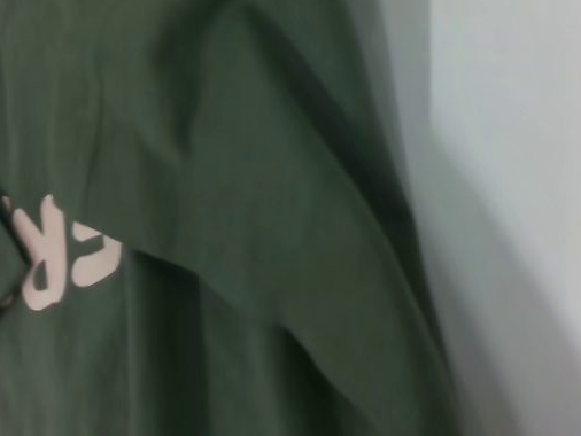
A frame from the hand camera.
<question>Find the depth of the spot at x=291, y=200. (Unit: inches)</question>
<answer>8.5 in.</answer>
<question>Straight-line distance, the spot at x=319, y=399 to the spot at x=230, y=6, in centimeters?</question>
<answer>13.1 cm.</answer>
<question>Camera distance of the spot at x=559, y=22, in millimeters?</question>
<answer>196 mm.</answer>
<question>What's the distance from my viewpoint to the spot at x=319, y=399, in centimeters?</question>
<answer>21.7 cm.</answer>
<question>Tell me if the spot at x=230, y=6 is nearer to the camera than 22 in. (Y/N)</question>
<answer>Y.</answer>
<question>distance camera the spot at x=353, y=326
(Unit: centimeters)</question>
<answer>20.2 cm.</answer>
